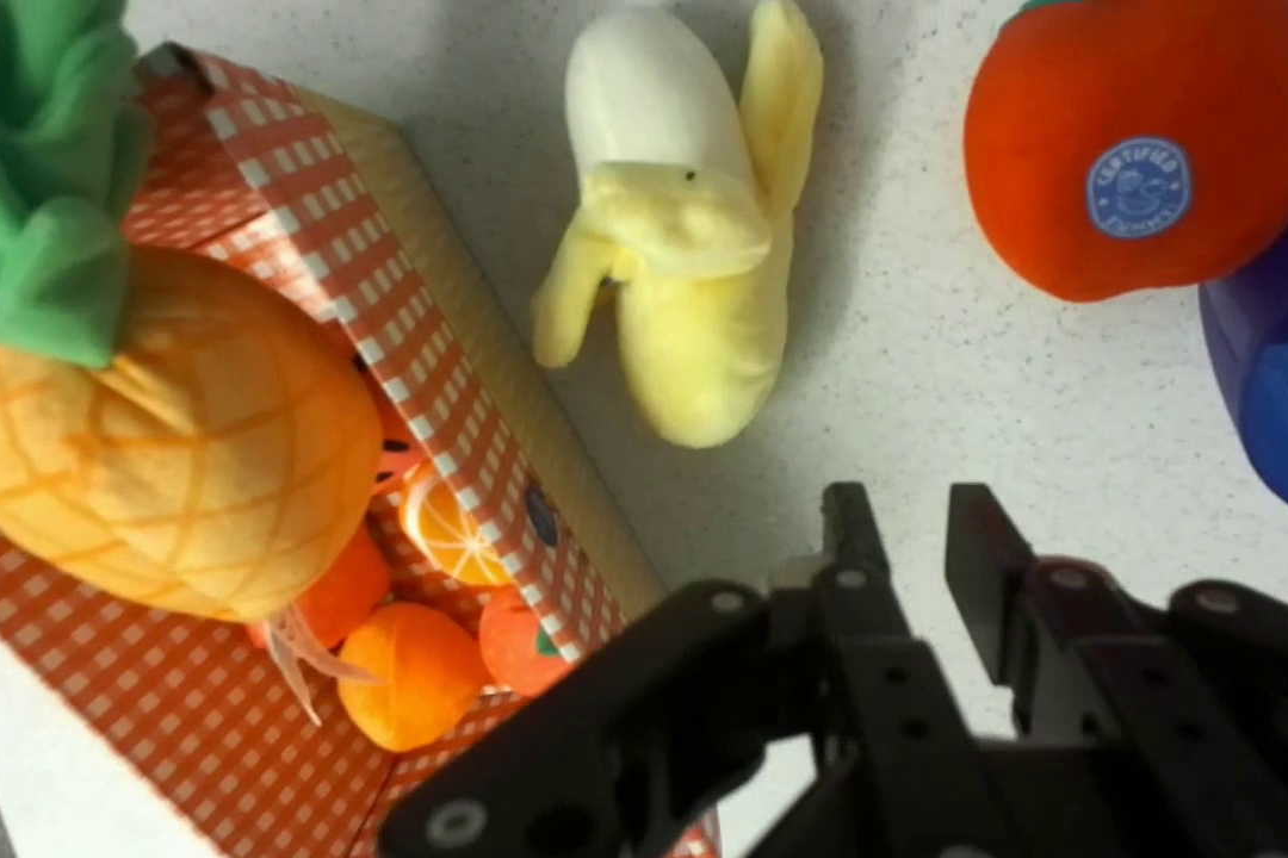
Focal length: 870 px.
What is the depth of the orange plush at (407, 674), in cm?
33.8
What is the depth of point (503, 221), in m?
0.285
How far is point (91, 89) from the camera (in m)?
0.148
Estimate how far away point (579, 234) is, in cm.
23.3
